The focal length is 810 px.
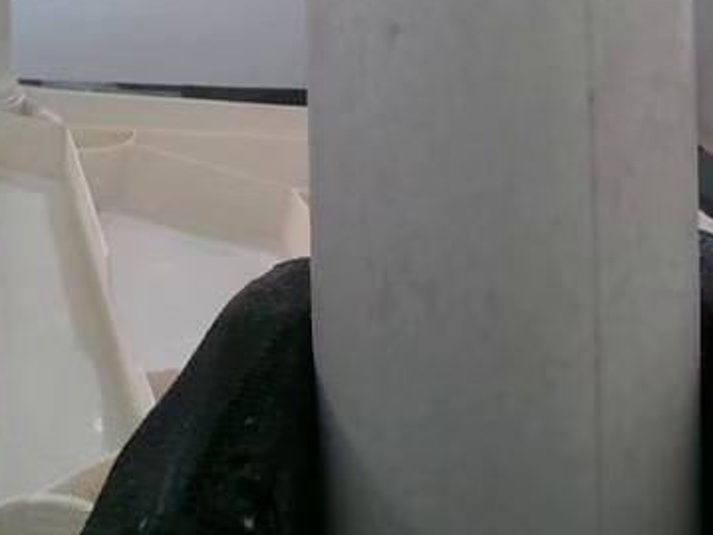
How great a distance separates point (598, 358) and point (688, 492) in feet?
0.052

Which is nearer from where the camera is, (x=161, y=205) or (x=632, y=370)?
(x=632, y=370)

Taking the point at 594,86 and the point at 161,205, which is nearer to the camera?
the point at 594,86

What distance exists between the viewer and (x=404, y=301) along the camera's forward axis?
0.203 ft

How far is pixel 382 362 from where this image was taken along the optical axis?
6.4 centimetres

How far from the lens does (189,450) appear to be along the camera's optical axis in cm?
6.4

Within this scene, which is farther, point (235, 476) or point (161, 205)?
point (161, 205)

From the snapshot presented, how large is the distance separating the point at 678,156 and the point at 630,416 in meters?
0.021

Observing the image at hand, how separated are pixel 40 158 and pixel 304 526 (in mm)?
411

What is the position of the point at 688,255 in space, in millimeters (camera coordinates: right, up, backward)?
(27, 1, -65)

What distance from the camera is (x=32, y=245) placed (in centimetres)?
37.2

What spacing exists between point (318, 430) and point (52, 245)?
0.333m

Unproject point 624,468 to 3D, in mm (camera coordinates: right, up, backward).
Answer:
(20, -15, -62)

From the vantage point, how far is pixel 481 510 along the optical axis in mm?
62

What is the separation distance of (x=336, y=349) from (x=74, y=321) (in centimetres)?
28.5

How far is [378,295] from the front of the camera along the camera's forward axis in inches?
2.49

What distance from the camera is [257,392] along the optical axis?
0.222 ft

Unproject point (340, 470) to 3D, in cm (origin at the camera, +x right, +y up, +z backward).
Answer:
(-0.1, -1.6, -6.9)

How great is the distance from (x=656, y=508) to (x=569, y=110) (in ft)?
0.105

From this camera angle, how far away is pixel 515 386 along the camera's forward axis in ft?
0.196

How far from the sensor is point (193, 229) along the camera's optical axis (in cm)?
43.1
